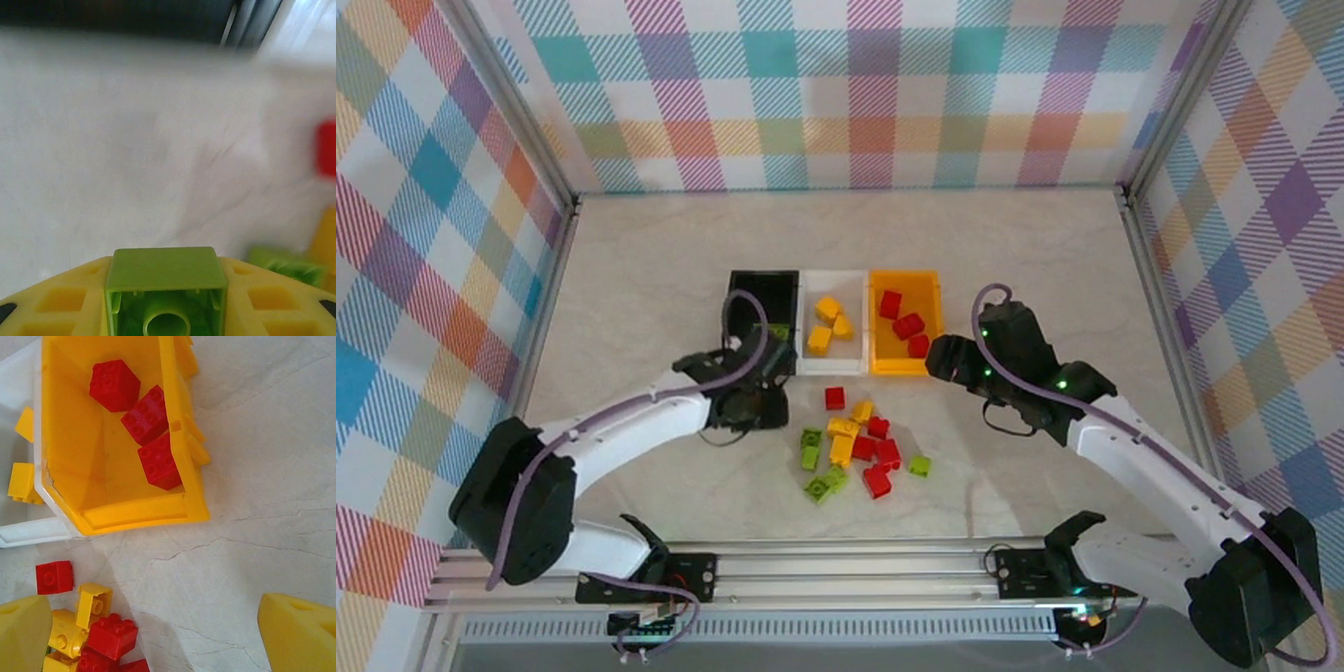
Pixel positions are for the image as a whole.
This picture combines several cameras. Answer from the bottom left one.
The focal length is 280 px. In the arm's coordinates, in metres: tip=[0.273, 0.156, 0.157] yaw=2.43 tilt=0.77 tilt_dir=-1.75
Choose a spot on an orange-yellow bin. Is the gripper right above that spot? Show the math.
Orange-yellow bin: at (132, 514)
Going straight down, the gripper lands at: (233, 578)
Offset right in the picture ≈ -0.069 m
Offset up in the picture ≈ 0.051 m
Picture right, in the arm's axes = (cos(yaw), sin(yaw)) = (cos(2.43), sin(2.43)) = (-0.757, 0.653)
Picture up, in the arm's axes = (-sin(yaw), cos(yaw)) = (-0.653, -0.757)
Move = offset right × picture right + offset up × picture up = -0.069 × (-0.757, 0.653) + 0.051 × (-0.653, -0.757) = (0.019, -0.084) m
Goal = tip + move = (0.273, 0.156) + (0.019, -0.084) = (0.292, 0.072) m
Length of the move = √(0.019² + (-0.084)²) = 0.086 m
Lined up (within 0.02 m)? 0.086 ≥ 0.02, so no
